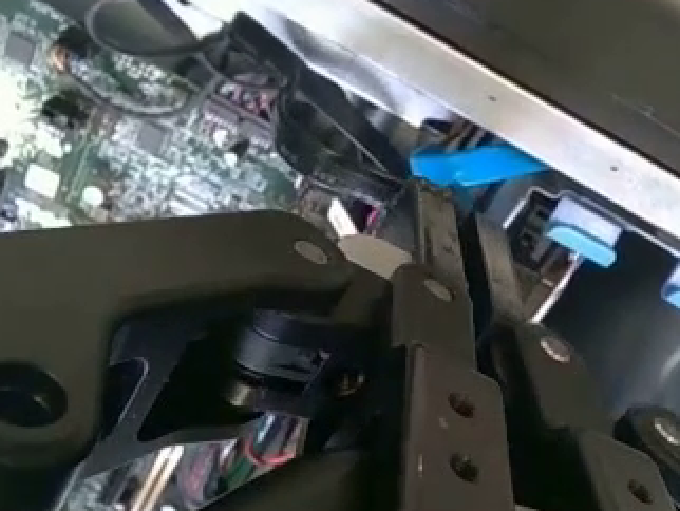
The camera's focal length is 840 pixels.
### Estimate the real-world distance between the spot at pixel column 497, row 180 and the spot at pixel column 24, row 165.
Approximately 25.0 cm

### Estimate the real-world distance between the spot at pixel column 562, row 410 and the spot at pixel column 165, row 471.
Approximately 36.1 cm

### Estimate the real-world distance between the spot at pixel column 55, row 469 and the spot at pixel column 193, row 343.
Approximately 4.1 cm

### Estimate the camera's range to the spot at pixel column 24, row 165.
Approximately 37.3 cm

